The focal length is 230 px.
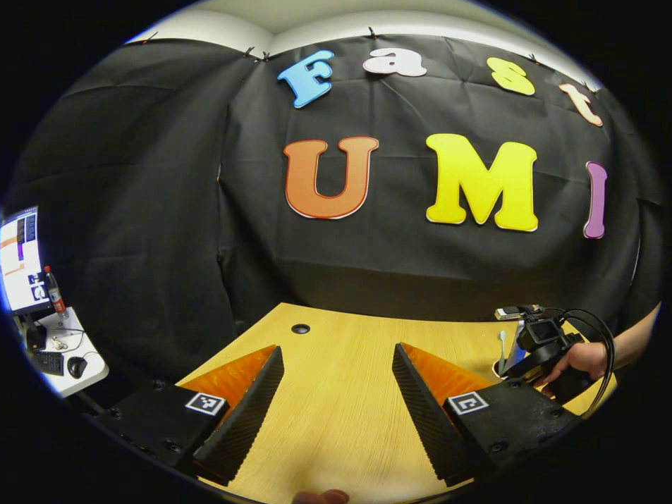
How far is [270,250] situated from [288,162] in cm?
31.1

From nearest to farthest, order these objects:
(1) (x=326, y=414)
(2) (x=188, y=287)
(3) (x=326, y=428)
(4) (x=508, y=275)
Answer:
(3) (x=326, y=428), (1) (x=326, y=414), (4) (x=508, y=275), (2) (x=188, y=287)

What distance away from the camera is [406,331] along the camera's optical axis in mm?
526

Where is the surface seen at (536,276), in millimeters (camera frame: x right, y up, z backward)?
(582, -75, -461)

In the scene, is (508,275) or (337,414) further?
(508,275)

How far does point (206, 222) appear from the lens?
2.054 feet

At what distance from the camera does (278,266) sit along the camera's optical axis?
0.66 meters

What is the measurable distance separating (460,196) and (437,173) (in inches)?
3.52

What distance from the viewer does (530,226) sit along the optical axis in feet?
1.47

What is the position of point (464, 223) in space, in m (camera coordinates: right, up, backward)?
(0.328, 0.085, -0.508)

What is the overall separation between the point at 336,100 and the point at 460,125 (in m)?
0.38

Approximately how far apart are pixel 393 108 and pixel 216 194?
62.4cm

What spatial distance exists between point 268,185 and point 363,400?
667 mm

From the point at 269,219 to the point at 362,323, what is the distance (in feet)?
1.42

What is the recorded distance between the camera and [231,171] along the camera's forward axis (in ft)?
2.06

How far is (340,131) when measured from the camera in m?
0.57

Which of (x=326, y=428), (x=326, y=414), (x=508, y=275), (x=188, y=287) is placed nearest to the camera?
(x=326, y=428)

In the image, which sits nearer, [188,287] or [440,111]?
[440,111]

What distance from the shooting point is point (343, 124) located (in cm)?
57.0

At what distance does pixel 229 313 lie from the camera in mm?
723

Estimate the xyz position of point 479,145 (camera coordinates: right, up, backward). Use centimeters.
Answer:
(38.2, 33.3, -45.6)

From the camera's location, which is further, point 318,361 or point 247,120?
point 247,120

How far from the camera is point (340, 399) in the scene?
315 millimetres
